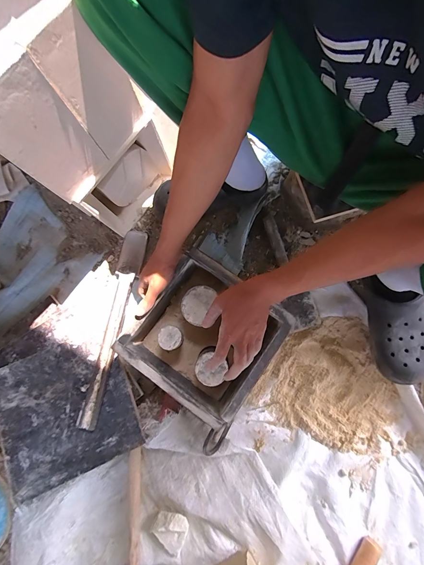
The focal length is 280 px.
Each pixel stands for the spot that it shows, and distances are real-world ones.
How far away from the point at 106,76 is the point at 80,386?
0.544 metres

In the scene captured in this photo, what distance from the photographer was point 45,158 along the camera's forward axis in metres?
0.376

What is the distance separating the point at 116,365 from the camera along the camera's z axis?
0.592 m

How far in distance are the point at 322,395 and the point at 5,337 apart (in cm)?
68.5

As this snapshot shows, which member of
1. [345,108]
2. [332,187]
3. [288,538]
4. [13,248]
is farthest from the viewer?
[13,248]

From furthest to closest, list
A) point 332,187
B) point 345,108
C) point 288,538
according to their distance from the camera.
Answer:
point 288,538 > point 332,187 > point 345,108

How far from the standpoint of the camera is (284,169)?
0.662 metres

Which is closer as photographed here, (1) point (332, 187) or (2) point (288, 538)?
(1) point (332, 187)

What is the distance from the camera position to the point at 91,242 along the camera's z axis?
67.7 centimetres

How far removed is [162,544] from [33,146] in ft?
2.348

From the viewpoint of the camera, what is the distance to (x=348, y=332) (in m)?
0.603

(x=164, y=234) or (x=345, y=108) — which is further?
(x=164, y=234)

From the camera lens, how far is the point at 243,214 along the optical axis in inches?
25.98

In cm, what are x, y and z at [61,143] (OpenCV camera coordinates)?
(-20.8, -19.5, 38.2)

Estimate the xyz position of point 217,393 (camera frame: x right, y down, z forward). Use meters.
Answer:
(0.012, 0.224, 0.582)

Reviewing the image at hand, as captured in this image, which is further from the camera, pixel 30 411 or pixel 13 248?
pixel 13 248

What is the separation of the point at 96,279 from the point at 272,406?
0.478 meters

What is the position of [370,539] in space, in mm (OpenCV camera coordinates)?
(297, 476, 538)

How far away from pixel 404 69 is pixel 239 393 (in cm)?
47.7

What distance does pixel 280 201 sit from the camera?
66.2 centimetres

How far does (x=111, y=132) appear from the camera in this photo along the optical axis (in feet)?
1.441

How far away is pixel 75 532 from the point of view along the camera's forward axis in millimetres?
580

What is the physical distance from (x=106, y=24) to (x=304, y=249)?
52.9 cm
